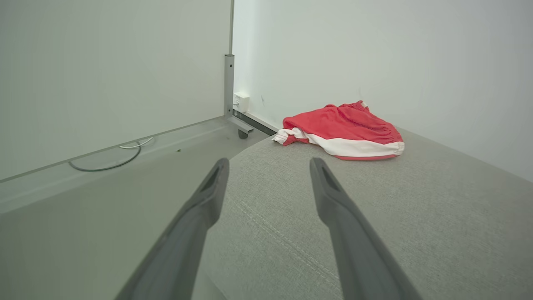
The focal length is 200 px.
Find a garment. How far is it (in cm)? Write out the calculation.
Pixel: (344, 131)
Edge pixels: (281, 128), (398, 131)
Size in the image = sqrt((398 - 281)^2 + (131 - 128)^2) = 117 px
Actual size ≈ 21.5 cm
Depth = focal length * actual size / size in the image = 200 * 21.5 / 117 = 36.8 cm
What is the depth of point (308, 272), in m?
0.233
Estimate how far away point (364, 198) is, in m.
0.287
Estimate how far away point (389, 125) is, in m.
0.380
